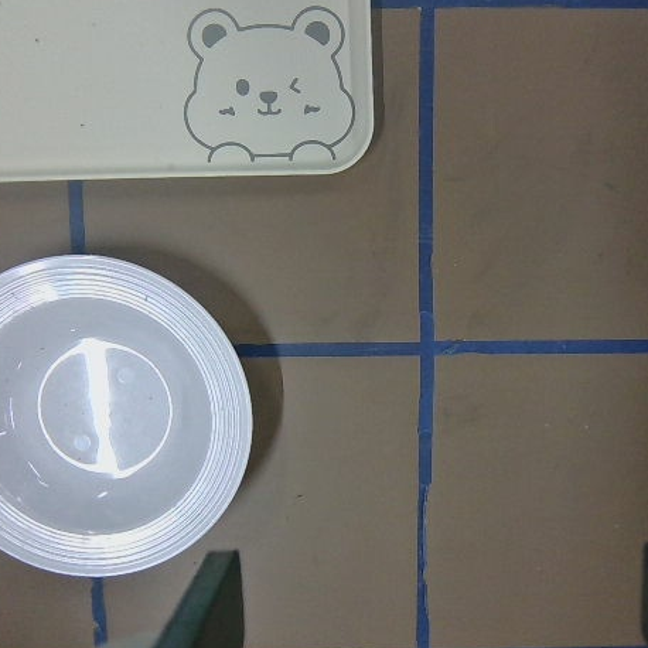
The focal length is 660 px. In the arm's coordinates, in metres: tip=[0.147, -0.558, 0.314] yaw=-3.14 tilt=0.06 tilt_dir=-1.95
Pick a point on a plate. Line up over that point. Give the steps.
Plate: at (92, 402)
Spot straight below the gripper: (398, 377)
Gap right in the picture ≈ -0.218 m
Gap up in the picture ≈ -0.012 m
Picture right, in the arm's axes = (cos(yaw), sin(yaw)) = (cos(-3.14), sin(-3.14)) = (-1.000, -0.002)
Picture up, in the arm's axes = (-sin(yaw), cos(yaw)) = (0.002, -1.000)
Move = gap right × picture right + gap up × picture up = -0.218 × (-1.000, -0.002) + (-0.012) × (0.002, -1.000) = (0.218, 0.012) m
Target = tip + move = (0.147, -0.558) + (0.218, 0.012) = (0.365, -0.546) m
Distance to move = √(0.218² + 0.012²) = 0.218 m
Lined up to begin with (within 0.02 m)? 0.218 ≥ 0.02, so no
